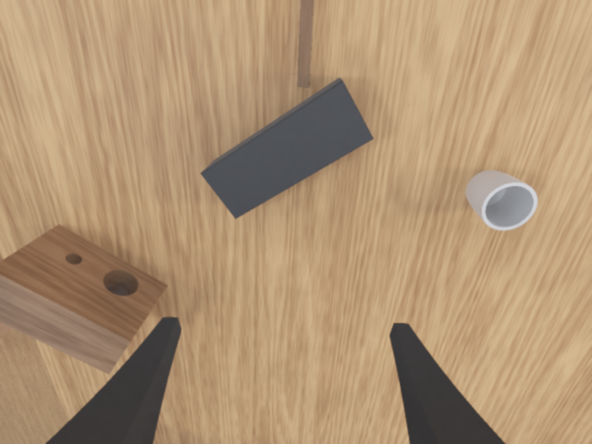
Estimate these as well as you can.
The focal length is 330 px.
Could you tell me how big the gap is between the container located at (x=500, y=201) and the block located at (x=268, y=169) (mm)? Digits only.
87

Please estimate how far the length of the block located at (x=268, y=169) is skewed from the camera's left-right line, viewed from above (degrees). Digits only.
32

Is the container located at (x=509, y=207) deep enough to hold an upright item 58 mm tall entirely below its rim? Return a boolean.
false

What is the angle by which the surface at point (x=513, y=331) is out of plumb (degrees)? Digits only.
90

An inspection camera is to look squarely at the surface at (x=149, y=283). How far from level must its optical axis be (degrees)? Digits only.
0

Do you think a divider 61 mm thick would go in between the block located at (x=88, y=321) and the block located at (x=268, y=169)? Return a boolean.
true

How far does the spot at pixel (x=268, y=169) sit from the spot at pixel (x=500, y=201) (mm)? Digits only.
179

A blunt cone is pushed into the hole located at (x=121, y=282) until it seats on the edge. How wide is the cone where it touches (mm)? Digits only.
29

